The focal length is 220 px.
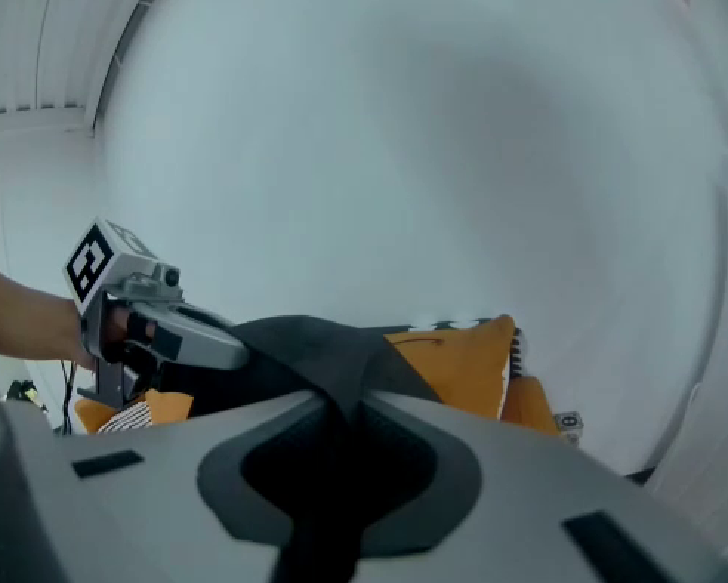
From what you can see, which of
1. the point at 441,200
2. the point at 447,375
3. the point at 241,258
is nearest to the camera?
the point at 447,375

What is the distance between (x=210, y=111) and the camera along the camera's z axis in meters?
0.416

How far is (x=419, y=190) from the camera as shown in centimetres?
32.8

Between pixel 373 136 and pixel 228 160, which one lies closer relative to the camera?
pixel 373 136

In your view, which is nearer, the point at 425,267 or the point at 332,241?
the point at 425,267

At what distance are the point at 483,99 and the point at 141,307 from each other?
0.471m

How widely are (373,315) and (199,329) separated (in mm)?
320

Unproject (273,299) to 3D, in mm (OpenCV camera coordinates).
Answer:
(-223, 22, 520)

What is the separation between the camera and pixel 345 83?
0.301 metres

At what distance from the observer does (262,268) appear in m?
0.505

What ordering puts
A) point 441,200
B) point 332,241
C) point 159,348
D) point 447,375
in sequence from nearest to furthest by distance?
1. point 159,348
2. point 447,375
3. point 441,200
4. point 332,241

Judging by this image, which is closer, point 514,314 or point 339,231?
point 514,314

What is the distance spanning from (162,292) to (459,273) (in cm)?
39.1

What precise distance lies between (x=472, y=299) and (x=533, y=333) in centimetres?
11.7

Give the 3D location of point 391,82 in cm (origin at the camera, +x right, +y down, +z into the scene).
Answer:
(5.3, -33.5, 27.7)

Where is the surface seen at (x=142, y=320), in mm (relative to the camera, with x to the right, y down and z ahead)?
(-176, 26, 129)

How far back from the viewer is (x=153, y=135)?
0.546 meters

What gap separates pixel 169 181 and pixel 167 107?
29.1cm

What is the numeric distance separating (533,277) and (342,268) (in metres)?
0.323

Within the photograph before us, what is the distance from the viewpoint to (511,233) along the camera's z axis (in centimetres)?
29.5

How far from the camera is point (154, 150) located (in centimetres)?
56.4

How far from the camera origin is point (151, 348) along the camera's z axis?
133 millimetres

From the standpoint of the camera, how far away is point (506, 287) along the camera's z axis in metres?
0.321
